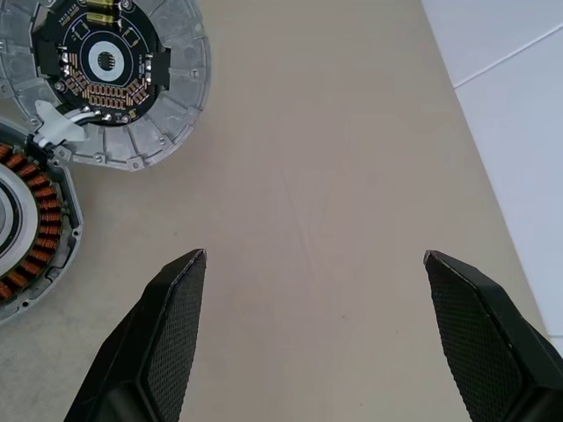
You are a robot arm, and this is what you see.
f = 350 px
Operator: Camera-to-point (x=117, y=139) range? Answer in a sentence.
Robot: Relative to the camera, point (x=117, y=139) sits at a depth of 15.6 cm.
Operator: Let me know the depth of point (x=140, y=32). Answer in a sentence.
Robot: Point (x=140, y=32) lies at roughly 14.6 cm from the camera.
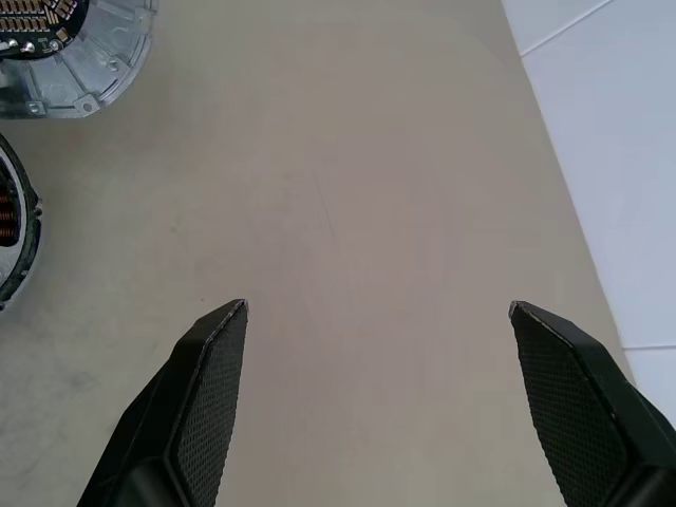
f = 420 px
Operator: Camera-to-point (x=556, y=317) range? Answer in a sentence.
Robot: Relative to the camera, point (x=556, y=317) sits at a depth of 9.2 cm.
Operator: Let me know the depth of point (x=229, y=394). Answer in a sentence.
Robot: Point (x=229, y=394) lies at roughly 8.8 cm from the camera.
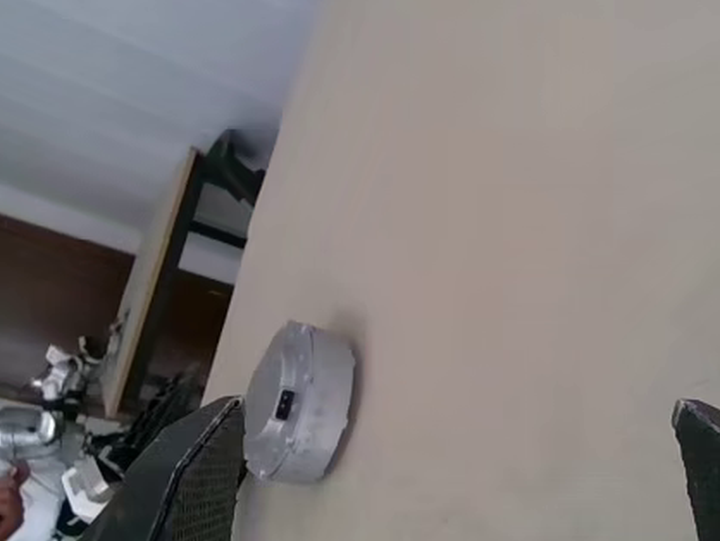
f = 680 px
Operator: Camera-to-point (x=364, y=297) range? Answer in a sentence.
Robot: Relative to the camera, point (x=364, y=297) sits at a depth of 39.5 cm.
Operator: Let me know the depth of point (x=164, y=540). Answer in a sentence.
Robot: Point (x=164, y=540) lies at roughly 7.1 cm from the camera.
